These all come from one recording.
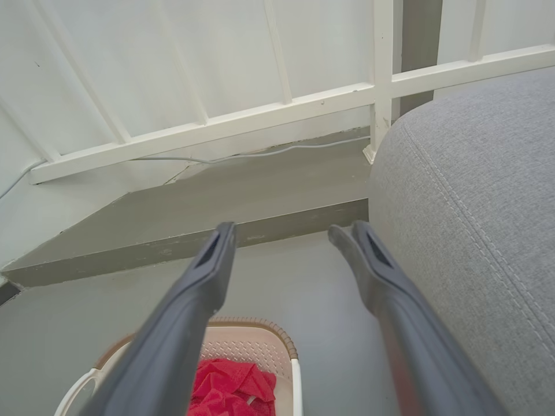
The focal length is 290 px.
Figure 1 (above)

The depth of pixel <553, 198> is 0.17 metres.
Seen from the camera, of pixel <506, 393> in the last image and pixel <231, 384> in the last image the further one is pixel <231, 384> in the last image.
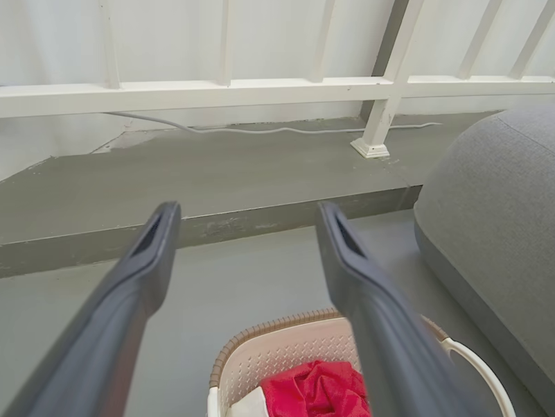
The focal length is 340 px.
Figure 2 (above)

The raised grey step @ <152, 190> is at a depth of 0.63 metres.
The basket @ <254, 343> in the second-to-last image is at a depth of 0.38 metres.
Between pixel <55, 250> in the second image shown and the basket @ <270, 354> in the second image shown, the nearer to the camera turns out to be the basket @ <270, 354> in the second image shown.
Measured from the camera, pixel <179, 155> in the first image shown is 0.90 metres away.
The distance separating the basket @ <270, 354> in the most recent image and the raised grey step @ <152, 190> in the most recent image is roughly 0.39 metres.
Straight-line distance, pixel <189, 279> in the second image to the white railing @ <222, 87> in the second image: 0.35 metres.
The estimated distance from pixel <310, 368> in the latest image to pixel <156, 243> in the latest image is 0.39 metres.
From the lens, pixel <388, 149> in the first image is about 0.33 metres away.
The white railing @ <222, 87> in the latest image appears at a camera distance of 0.59 metres.
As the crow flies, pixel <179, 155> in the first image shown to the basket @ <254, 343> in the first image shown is 0.69 metres.
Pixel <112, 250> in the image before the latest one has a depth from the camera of 0.67 metres.
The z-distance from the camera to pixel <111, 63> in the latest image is 0.50 metres.
